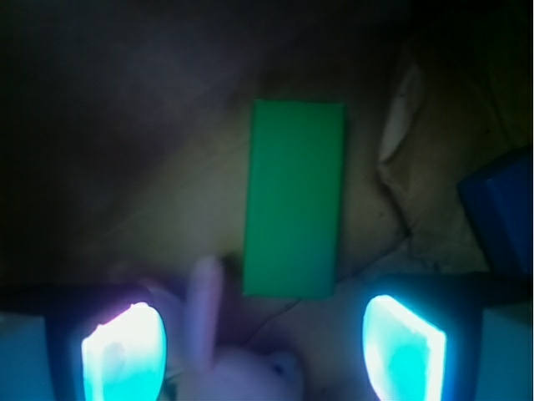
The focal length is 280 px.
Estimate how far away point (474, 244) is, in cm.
8.3
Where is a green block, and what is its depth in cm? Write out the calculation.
Location: (294, 198)
Edges: (288, 298), (300, 101)
Span in pixels = √((300 - 288)² + (298 - 101)²) = 197 px
Real span ≈ 5.5 cm
Distance = focal length × real span / span in pixels = 280 × 5.5 / 197 = 7.8 cm
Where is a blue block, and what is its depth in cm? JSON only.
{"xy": [500, 214], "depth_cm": 7.3}
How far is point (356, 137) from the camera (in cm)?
8.5
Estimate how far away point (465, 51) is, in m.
0.081
